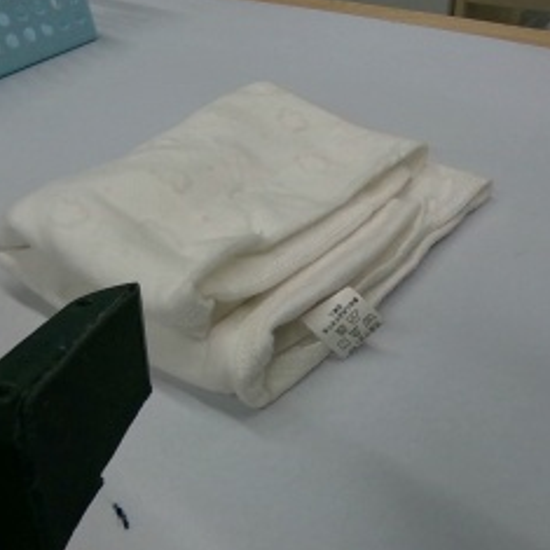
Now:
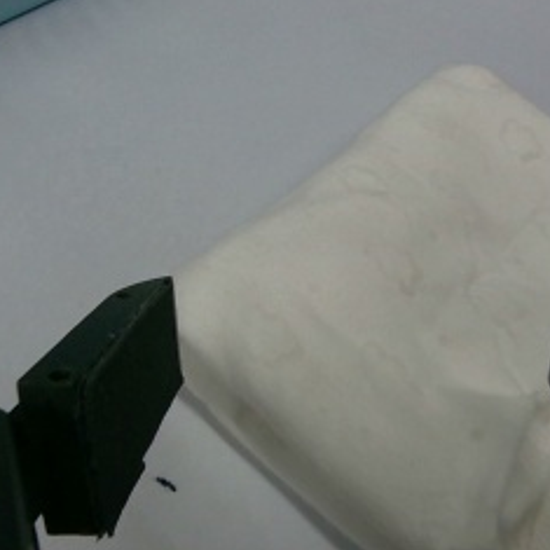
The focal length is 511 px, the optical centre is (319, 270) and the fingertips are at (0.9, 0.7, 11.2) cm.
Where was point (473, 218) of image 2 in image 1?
[246, 160]
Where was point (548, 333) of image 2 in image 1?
[291, 213]
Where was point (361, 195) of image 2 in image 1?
[159, 149]
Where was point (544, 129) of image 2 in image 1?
[311, 113]
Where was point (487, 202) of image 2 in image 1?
[260, 152]
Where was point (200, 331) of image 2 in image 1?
[21, 217]
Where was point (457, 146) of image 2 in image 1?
[241, 123]
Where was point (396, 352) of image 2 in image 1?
[169, 224]
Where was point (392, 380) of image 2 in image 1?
[165, 240]
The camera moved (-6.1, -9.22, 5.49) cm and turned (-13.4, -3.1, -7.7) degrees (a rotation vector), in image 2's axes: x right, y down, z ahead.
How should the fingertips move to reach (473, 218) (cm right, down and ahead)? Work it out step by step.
Same point in image 1: (246, 160)
Lens distortion: small
Corrected for the turn = (246, 160) rotated by (13.4, 3.1, 7.7) degrees = (294, 19)
Disparity in y = 19 - 218 = -199 px
Pixels from centre = 19 - 270 = -251 px
Depth = (focal length * move down - pixels from centre * move ahead) / disparity = (511 * (-9.22) - (-251) * 5.49) / (-199) = (-4711.42 - (-1377.99)) / (-199) = -3333.43 / (-199) = 16.8 cm
Right of the camera = (x - centre x) * depth / focal length = (473 - 319) * 16.8 / 511 = 5.1 cm
Down from the camera = (y - centre y) * depth / focal length = (218 - 270) * 16.8 / 511 = -1.7 cm
Offset = (right, down, depth) - fingertips = (5.1, -1.7, 16.8) - (0.9, 0.7, 11.2) = (4.2, -2.4, 5.6) cm
Between the fingers? no
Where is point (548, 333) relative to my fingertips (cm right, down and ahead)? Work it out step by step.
Same point in image 1: (291, 213)
Lens distortion: small
Corrected for the turn = (291, 213) rotated by (13.4, 3.1, 7.7) degrees = (335, 85)
Disparity in y = 85 - 333 = -248 px
Pixels from centre = 85 - 270 = -185 px
Depth = (focal length * move down - pixels from centre * move ahead) / disparity = (511 * (-9.22) - (-185) * 5.49) / (-248) = (-4711.42 - (-1015.65)) / (-248) = -3695.77 / (-248) = 14.9 cm
Right of the camera = (x - centre x) * depth / focal length = (548 - 319) * 14.9 / 511 = 6.7 cm
Down from the camera = (y - centre y) * depth / focal length = (333 - 270) * 14.9 / 511 = 1.8 cm
Offset = (right, down, depth) - fingertips = (6.7, 1.8, 14.9) - (0.9, 0.7, 11.2) = (5.8, 1.1, 3.7) cm
Between the fingers? no
